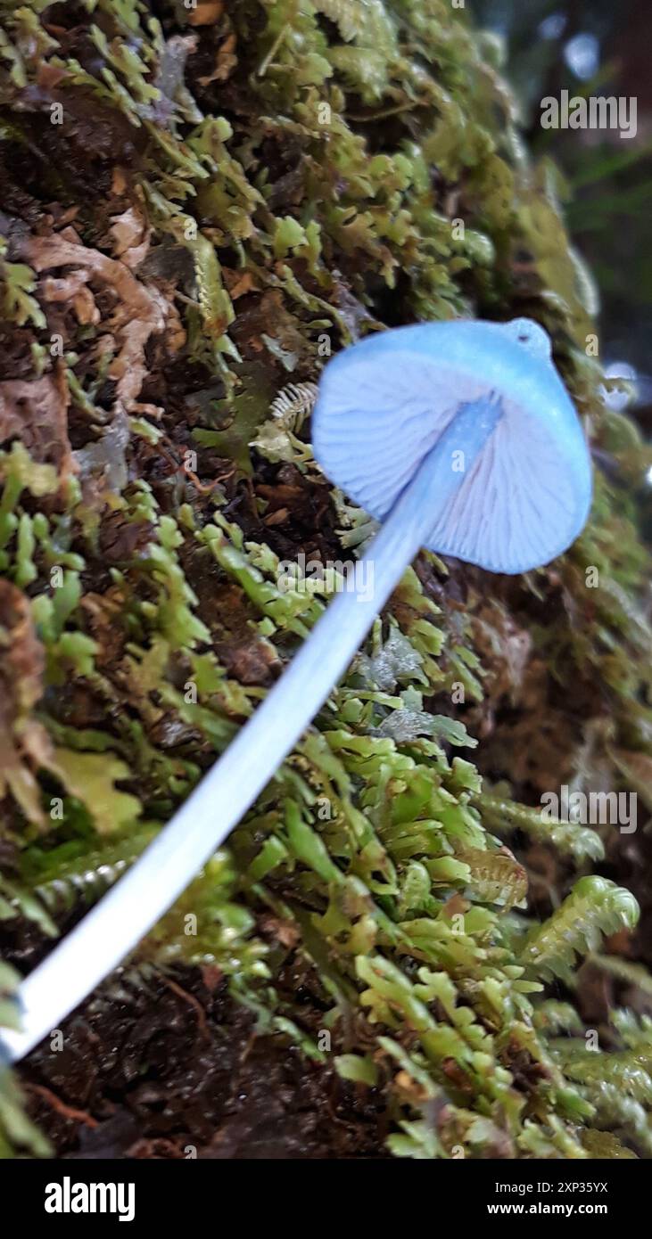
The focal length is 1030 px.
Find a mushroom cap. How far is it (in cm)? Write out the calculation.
Location: (422, 406)
Edge pixels: (333, 361), (588, 512)
Span in pixels = √((588 − 333)² + (512 − 361)²) = 296 px
True span ≈ 1.4 cm
Distance from the camera = focal length × true span ÷ span in pixels = 1030 × 1.4 ÷ 296 = 4.9 cm
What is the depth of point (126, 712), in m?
0.05
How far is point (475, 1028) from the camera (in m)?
0.04
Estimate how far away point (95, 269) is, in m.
0.05
